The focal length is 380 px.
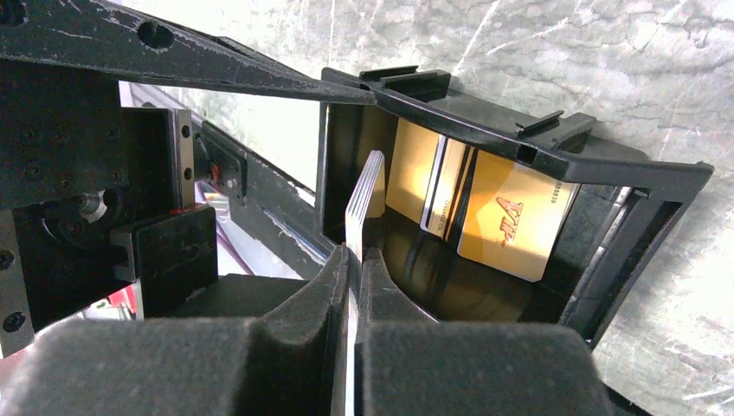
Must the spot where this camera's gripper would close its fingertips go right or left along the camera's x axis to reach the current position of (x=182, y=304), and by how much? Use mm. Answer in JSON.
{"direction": "left", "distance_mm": 80}

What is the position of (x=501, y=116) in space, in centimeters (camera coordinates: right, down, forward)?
(6.3, -4.4, 18.4)

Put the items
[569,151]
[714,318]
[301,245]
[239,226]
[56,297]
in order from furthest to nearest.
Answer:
[239,226] → [301,245] → [714,318] → [569,151] → [56,297]

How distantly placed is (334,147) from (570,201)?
142 millimetres

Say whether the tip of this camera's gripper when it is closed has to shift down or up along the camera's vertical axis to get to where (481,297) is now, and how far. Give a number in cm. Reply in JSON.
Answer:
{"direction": "down", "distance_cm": 3.7}

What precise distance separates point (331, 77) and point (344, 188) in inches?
3.09

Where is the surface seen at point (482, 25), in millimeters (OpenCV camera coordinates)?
(64, -106, 219)

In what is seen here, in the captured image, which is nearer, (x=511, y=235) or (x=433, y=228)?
(x=511, y=235)

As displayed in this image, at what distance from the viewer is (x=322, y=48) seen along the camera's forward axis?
0.316 metres

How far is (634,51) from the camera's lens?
17.5 centimetres

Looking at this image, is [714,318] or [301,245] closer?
[714,318]

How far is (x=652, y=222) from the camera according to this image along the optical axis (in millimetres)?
159

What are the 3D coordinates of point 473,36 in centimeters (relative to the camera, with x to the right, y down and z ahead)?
(6.0, -10.2, 22.4)

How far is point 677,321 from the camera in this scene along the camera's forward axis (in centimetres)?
19.8

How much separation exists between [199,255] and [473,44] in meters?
0.194

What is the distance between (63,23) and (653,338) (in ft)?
0.951

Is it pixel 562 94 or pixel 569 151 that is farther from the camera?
pixel 562 94

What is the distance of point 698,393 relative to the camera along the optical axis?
0.665 feet

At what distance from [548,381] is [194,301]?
0.169m

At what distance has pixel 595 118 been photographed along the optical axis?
0.193m

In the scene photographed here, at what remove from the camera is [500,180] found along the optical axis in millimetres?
224

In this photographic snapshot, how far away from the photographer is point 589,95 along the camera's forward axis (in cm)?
19.3

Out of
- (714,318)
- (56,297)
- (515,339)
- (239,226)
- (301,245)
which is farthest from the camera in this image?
(239,226)

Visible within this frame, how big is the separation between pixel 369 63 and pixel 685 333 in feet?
0.854

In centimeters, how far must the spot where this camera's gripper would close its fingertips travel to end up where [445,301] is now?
9.6

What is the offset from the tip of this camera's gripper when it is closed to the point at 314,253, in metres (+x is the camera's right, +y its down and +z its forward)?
(-0.061, 0.034, 0.272)

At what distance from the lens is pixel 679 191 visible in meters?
0.148
